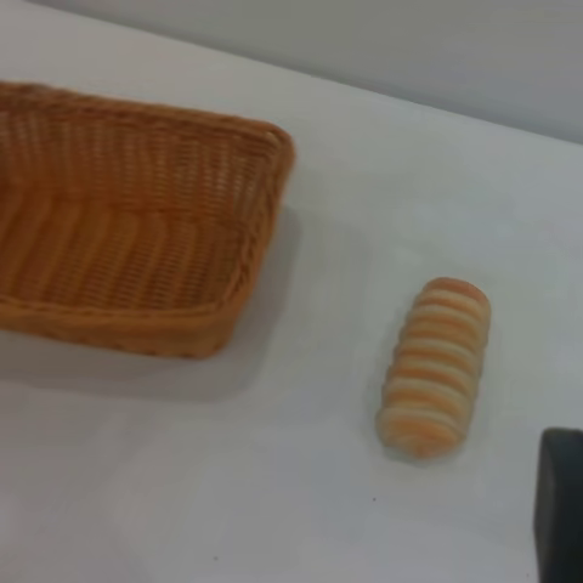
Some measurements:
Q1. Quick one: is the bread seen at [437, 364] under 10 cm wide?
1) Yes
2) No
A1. 1

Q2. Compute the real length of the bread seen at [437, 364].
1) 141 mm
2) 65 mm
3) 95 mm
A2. 1

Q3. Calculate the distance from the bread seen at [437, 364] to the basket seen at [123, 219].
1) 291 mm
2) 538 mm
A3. 1

